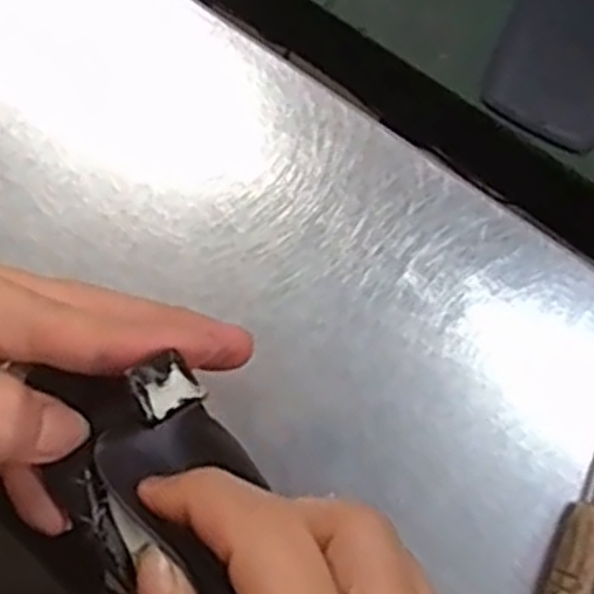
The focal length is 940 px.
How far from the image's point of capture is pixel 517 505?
36.1 centimetres

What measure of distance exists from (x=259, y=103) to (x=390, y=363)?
0.12 m

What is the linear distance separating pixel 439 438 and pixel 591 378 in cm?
6.4

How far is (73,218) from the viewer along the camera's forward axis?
380mm

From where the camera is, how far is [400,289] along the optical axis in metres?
0.38

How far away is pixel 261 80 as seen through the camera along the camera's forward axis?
39.6 cm

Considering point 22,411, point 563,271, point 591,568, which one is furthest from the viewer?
point 563,271

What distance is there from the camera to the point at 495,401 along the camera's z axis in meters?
0.37

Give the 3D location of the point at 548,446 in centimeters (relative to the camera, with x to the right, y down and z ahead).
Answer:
(9.5, 5.6, 36.4)

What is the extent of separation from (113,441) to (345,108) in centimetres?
19.5

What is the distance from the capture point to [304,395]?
37.0cm

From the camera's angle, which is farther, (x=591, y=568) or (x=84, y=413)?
(x=591, y=568)

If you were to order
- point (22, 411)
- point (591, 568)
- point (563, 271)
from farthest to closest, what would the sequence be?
1. point (563, 271)
2. point (591, 568)
3. point (22, 411)

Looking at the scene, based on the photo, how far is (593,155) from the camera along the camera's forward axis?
16.01 inches

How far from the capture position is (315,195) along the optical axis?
0.38 metres

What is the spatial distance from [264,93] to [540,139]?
122 millimetres

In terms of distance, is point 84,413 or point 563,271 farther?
point 563,271

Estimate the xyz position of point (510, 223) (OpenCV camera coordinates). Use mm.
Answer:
(87, -30, 384)

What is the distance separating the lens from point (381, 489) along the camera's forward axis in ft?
1.19

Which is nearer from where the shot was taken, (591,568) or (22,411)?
(22,411)

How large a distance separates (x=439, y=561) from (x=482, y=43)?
0.22 m

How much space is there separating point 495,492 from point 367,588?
13.7 cm

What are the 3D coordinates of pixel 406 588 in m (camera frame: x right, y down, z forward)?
(0.027, 0.071, 0.239)
